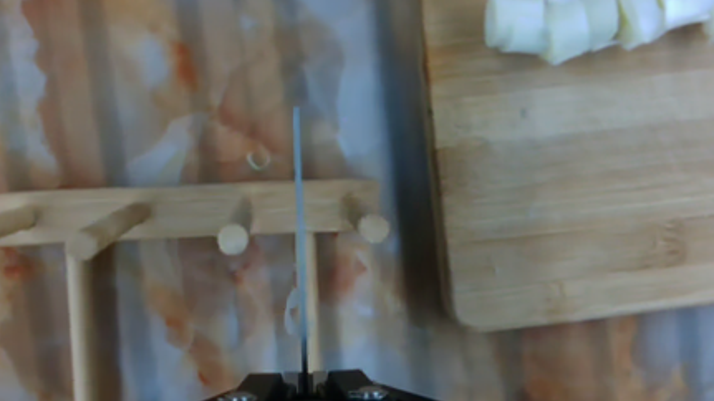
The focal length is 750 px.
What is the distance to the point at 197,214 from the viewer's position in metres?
0.307

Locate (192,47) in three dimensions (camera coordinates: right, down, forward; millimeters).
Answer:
(-70, -65, 313)

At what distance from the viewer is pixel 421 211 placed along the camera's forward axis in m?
0.330

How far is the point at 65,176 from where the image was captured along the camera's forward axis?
31.4 cm

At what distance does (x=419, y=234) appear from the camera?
1.087 feet

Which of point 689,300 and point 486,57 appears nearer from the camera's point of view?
point 486,57

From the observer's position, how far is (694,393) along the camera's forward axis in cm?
35.1

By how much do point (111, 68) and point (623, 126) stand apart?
21.5cm

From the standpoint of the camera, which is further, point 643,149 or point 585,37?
point 643,149

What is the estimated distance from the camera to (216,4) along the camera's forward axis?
1.025 ft

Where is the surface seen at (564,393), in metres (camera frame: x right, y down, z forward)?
(0.093, 0.087, 0.345)

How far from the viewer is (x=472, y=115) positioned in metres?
0.310

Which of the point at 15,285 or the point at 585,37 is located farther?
the point at 15,285

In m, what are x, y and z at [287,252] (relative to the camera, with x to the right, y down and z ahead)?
(-0.030, 0.023, 0.326)

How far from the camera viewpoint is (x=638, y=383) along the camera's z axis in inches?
13.69

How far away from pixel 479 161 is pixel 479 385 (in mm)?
102

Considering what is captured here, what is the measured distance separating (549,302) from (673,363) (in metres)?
0.073

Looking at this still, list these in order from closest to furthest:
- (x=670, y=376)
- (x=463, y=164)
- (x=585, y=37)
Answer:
(x=585, y=37), (x=463, y=164), (x=670, y=376)

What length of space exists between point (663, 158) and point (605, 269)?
0.052 metres

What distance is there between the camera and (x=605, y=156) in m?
0.318

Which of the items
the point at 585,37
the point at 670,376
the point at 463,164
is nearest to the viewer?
the point at 585,37

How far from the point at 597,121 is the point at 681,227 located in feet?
0.191

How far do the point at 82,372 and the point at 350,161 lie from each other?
146mm
